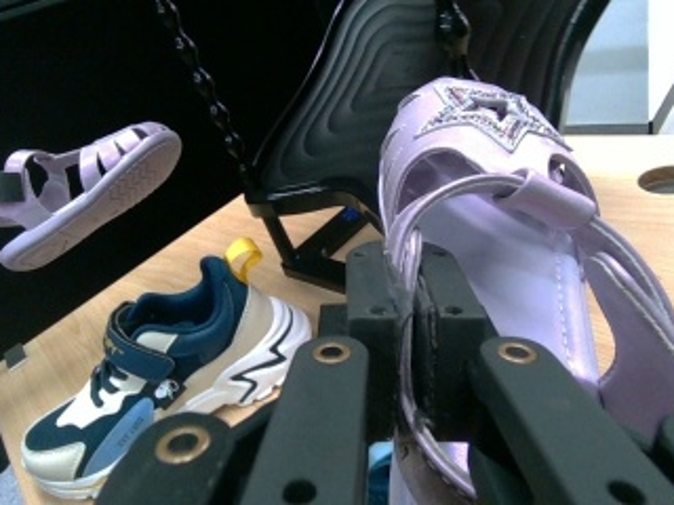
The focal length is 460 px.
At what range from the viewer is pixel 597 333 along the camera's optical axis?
288 millimetres

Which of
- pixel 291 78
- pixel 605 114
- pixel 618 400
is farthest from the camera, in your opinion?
pixel 605 114

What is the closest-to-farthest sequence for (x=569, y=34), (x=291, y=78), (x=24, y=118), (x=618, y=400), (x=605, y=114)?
(x=618, y=400)
(x=569, y=34)
(x=24, y=118)
(x=291, y=78)
(x=605, y=114)

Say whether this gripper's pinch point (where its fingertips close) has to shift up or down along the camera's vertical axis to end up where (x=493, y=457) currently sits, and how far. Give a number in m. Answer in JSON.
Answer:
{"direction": "down", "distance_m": 0.024}

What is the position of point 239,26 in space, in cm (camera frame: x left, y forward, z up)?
(27.5, 129.7, 63.9)

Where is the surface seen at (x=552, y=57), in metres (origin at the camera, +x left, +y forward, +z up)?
(-0.137, 0.282, 0.123)

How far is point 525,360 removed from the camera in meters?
0.067

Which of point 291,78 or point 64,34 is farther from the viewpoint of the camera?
point 291,78

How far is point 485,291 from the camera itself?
0.421ft

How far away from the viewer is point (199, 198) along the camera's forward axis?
126.2 cm

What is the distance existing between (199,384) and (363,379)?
11.56 inches

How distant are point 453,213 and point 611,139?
1.444 feet

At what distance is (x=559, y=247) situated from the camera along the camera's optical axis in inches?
5.11

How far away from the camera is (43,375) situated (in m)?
0.497

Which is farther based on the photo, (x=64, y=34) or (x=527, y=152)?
(x=64, y=34)

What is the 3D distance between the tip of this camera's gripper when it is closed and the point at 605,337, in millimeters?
239

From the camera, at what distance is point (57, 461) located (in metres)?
0.319

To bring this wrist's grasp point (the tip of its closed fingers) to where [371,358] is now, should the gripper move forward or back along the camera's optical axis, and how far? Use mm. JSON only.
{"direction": "back", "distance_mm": 34}

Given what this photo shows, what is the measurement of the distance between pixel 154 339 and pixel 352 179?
0.177 m

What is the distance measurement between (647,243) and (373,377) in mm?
349

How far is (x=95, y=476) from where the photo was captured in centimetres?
32.1

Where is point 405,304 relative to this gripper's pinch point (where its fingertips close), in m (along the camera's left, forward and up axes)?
(0.000, -0.024, -0.004)

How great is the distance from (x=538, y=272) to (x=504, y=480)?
0.259 ft

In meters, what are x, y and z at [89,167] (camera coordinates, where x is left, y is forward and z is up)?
(0.197, 0.371, 0.068)

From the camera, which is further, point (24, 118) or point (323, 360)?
point (24, 118)

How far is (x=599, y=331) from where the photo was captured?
28.9 centimetres

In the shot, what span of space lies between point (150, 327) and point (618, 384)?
283 millimetres
